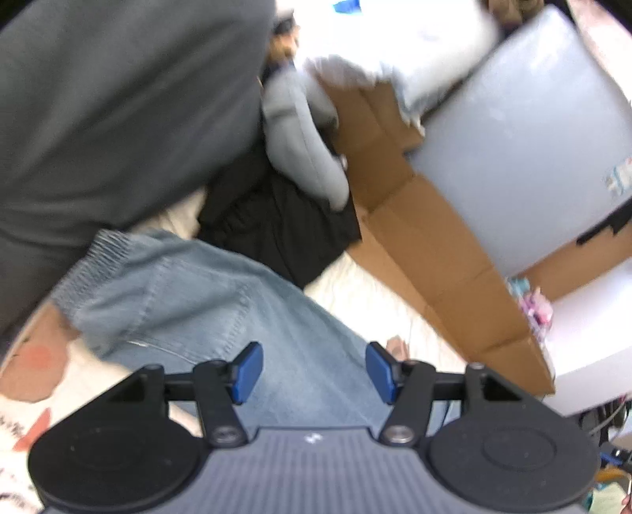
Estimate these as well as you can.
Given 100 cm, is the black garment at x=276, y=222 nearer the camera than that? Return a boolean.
true
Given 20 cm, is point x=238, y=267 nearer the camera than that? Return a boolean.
false
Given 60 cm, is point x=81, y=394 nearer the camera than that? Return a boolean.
true
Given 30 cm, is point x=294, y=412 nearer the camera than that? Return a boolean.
false
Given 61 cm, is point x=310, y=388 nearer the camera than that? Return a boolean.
true
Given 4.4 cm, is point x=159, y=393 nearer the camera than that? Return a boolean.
false
